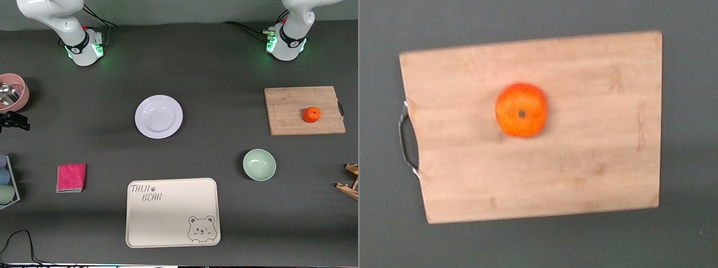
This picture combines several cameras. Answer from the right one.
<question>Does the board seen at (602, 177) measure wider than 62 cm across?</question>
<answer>no</answer>
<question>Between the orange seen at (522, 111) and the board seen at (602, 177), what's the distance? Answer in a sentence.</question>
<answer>It comes to 16.0 cm.</answer>
